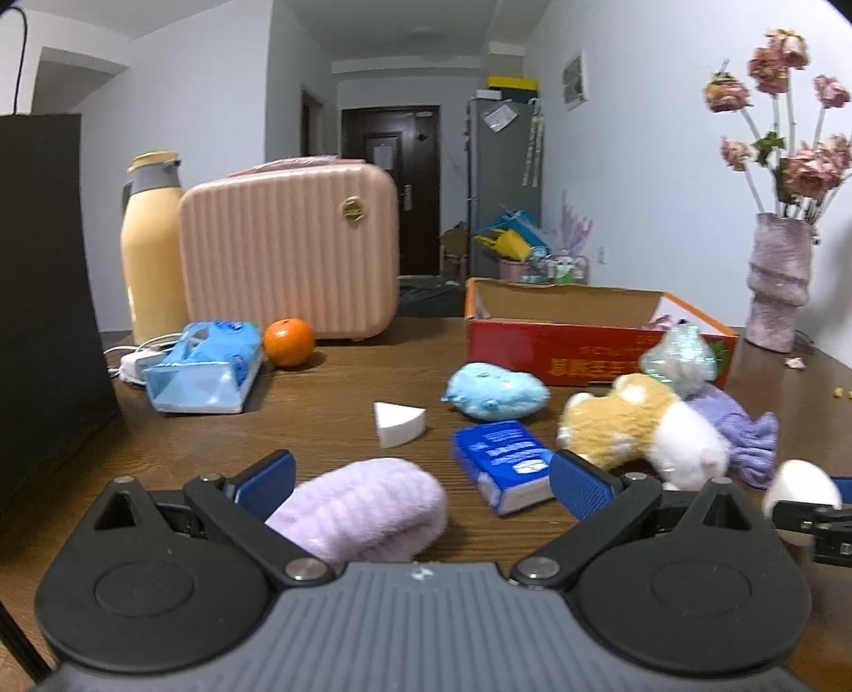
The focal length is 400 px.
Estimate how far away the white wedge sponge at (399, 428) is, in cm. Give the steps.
Physical span ≈ 3.4 cm
Edge pixels: (399, 405), (399, 445)
Span in pixels = 445 − 405 = 40 px
Distance from the camera = focal length × physical span ÷ span in pixels = 400 × 3.4 ÷ 40 = 34.0 cm
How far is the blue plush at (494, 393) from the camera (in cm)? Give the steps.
Physical span ≈ 8.6 cm
Edge pixels: (448, 382), (542, 406)
Span in pixels = √((542 − 448)² + (406 − 382)²) = 97 px
Distance from the camera = focal length × physical span ÷ span in pixels = 400 × 8.6 ÷ 97 = 35.5 cm
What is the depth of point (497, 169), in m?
2.771
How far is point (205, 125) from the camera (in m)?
2.175
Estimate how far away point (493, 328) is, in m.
0.394
